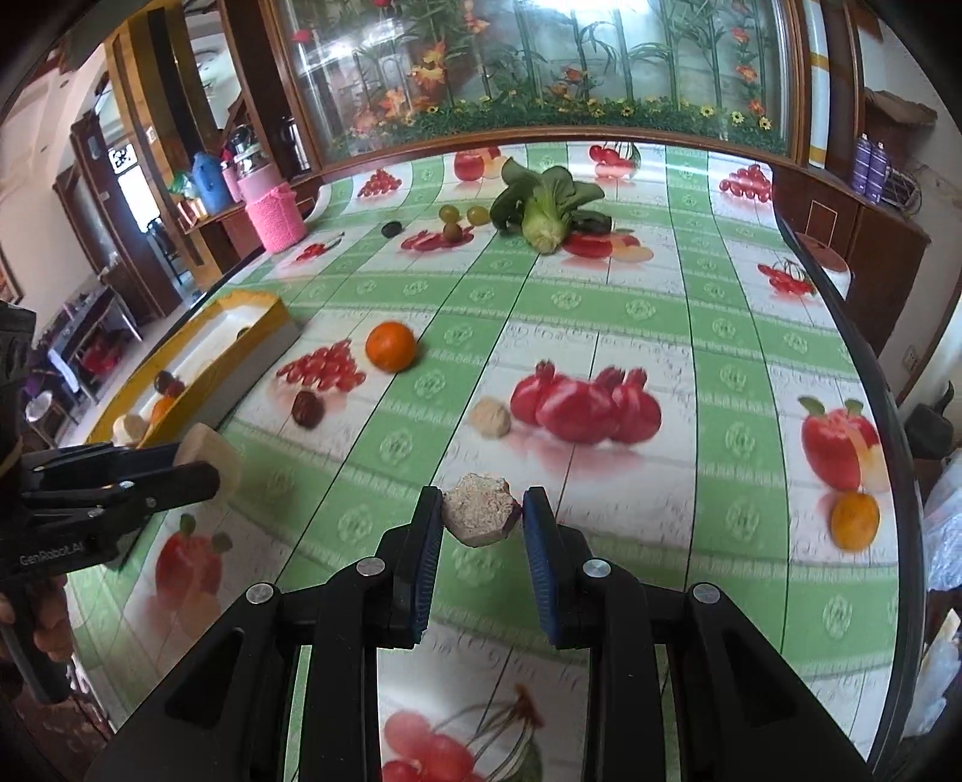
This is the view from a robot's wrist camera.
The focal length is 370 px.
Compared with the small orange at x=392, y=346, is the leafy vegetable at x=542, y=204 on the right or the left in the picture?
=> right
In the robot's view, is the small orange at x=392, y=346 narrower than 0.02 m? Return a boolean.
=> false
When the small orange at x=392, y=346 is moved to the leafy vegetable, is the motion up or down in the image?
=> up
